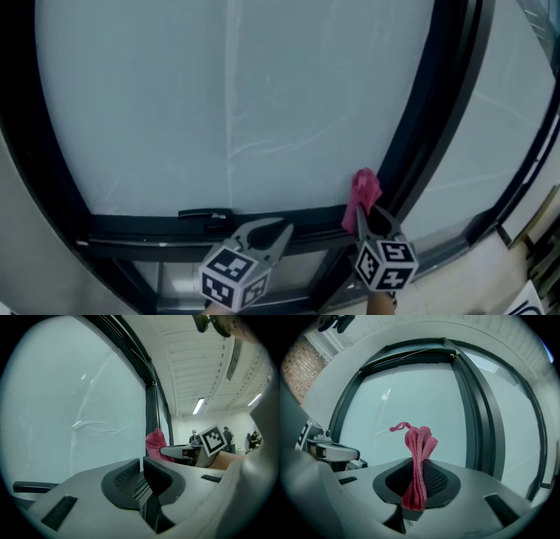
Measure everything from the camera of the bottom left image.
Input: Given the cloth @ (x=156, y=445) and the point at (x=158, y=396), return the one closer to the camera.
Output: the cloth @ (x=156, y=445)
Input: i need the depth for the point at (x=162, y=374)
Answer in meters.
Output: about 1.208m
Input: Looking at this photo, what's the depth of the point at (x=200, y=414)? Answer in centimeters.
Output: about 268.2cm
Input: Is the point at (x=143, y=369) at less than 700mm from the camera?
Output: yes
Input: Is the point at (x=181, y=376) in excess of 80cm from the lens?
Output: yes
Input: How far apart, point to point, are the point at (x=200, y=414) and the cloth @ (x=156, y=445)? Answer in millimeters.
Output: about 3923mm
